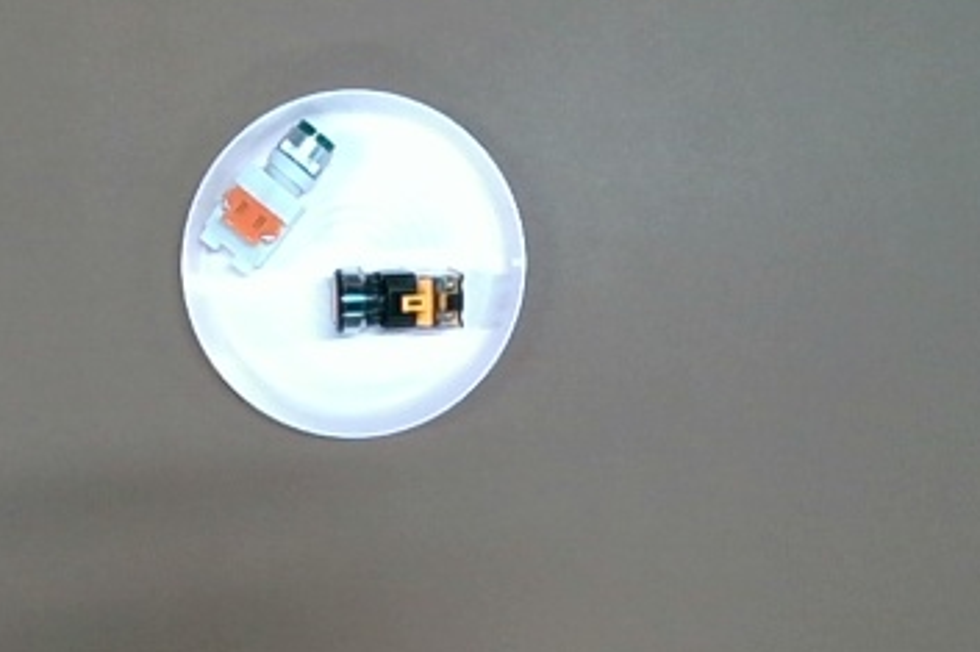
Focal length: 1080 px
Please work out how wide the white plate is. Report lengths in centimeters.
The width of the white plate is 18.5 cm.
